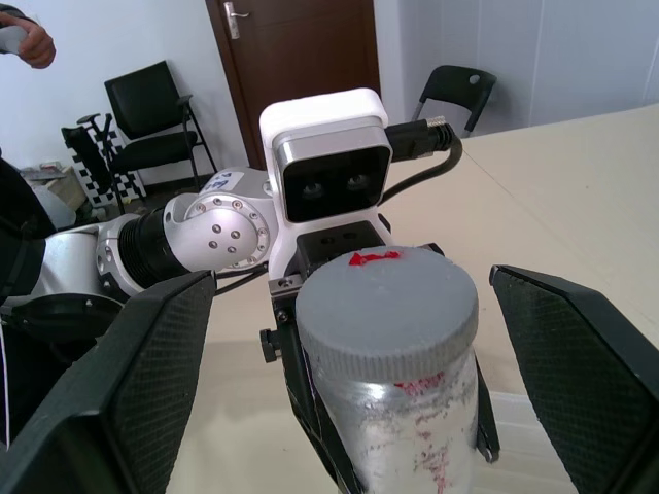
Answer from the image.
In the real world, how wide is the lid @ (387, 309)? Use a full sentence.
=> The estimated width of the lid @ (387, 309) is 4.2 cm.
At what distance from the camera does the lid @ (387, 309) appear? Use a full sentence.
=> The z-distance from the camera to the lid @ (387, 309) is 9.4 cm.
